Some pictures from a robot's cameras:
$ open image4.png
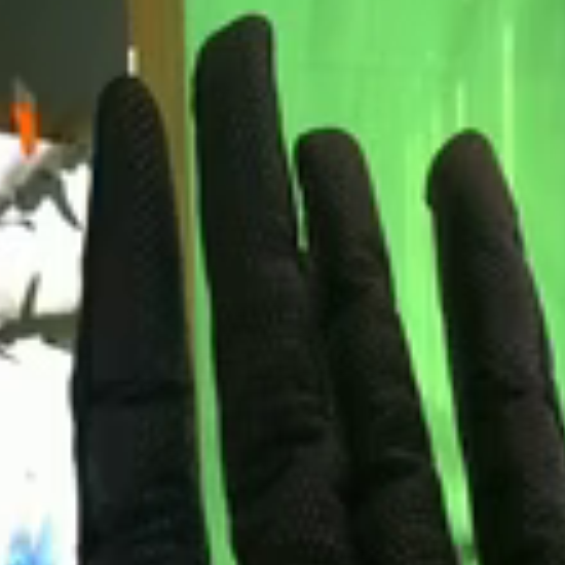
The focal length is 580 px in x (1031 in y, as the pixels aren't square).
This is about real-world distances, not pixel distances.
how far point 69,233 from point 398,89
106.8 cm
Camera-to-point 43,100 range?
27.2 cm
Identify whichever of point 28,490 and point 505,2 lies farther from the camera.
point 505,2
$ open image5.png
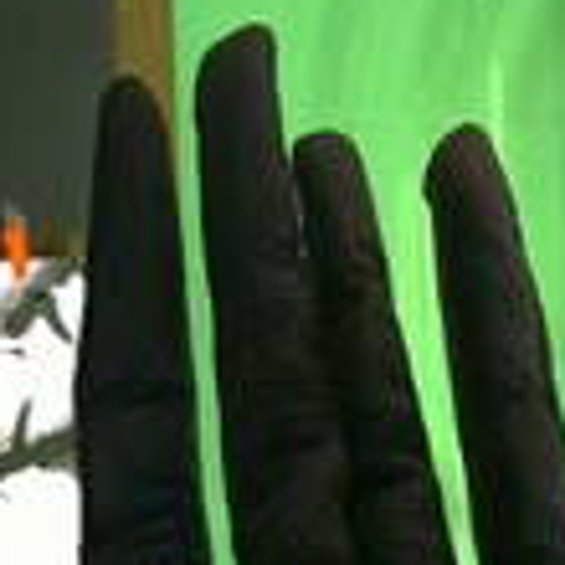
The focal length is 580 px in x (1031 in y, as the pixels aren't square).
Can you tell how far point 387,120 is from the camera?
126.9 cm
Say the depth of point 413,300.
126.0 cm
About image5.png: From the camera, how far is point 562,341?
116.6 cm
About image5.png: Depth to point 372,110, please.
127.7 cm
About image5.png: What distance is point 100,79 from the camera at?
32.2 cm
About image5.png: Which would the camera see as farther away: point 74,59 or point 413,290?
point 413,290
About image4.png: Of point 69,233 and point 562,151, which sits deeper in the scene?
point 562,151
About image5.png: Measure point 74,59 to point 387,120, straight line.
103.5 cm
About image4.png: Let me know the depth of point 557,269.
117.3 cm
